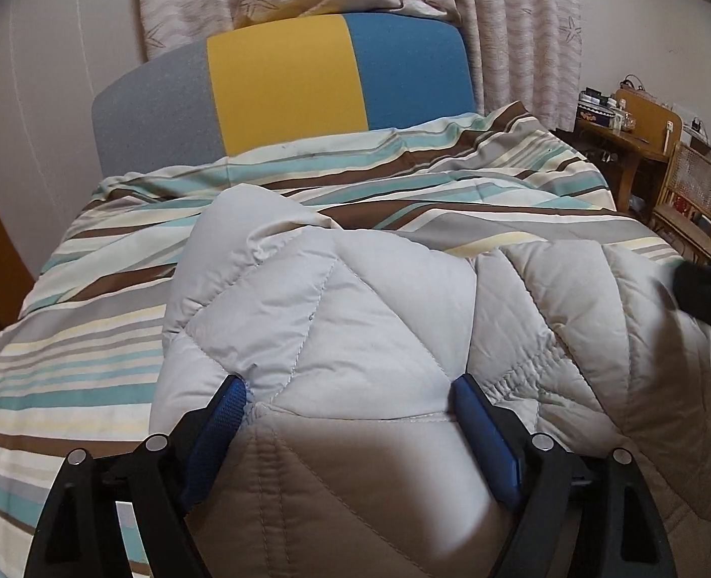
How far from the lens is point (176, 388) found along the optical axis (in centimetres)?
10.4

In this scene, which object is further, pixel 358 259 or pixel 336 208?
pixel 336 208

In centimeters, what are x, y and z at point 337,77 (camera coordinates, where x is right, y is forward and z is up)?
(-4.4, 67.9, 55.4)

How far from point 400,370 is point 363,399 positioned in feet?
0.053

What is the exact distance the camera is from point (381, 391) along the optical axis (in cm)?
10.0

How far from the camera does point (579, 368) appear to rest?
0.279 feet

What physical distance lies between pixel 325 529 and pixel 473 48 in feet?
3.795

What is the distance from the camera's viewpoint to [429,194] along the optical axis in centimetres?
45.9

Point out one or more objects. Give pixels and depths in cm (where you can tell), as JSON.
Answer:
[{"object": "cane-backed chair", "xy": [692, 201]}, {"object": "wooden desk", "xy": [617, 141]}, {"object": "headboard", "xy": [281, 90], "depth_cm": 66.0}, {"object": "bed", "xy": [75, 367]}, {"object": "pale quilted jacket", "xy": [351, 317], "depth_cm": 11.1}]

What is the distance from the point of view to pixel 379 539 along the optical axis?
0.214ft

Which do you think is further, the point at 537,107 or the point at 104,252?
the point at 537,107

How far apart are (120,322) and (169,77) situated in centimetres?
71.1

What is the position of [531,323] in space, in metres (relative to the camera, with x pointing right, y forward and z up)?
(0.065, 0.102, -0.012)

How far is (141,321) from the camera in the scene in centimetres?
24.9

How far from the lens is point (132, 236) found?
391 mm

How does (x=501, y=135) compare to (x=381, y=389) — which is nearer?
(x=381, y=389)

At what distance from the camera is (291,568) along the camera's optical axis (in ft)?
0.192

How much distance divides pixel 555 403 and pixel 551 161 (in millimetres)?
714
